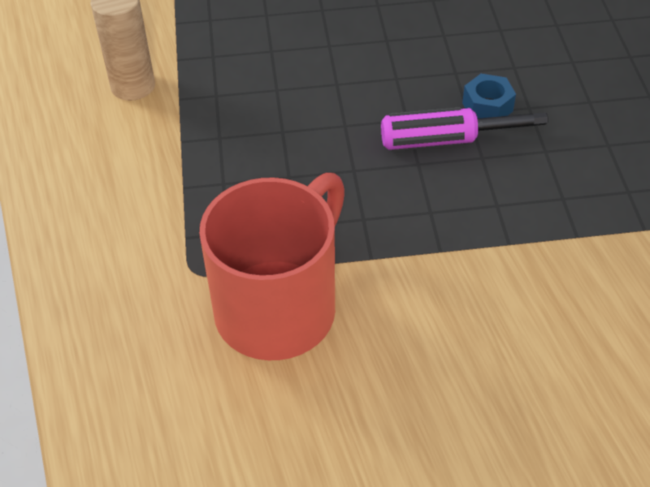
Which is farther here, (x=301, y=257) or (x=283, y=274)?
(x=301, y=257)

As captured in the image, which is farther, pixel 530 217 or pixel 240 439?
pixel 530 217

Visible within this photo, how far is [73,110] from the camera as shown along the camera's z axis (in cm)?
74.2

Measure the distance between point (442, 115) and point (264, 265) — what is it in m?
0.17

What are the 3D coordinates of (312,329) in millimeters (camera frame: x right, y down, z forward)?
(-7, 50, 590)

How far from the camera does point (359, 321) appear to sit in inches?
24.29

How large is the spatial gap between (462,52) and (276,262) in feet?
0.82

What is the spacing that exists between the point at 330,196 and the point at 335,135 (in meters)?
0.11

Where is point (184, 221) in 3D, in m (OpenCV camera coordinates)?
(-0.093, -0.015, 0.671)

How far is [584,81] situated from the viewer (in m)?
0.75

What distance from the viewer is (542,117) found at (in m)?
0.70

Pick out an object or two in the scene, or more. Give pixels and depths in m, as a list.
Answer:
- nut [489, 90]: 0.737 m
- mug [273, 245]: 0.630 m

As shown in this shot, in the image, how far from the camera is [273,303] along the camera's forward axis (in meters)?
0.56

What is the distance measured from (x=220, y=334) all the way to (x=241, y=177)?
0.13m

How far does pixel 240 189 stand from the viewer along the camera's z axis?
584mm

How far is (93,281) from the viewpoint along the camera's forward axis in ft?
2.10

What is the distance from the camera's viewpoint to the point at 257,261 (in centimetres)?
63.9
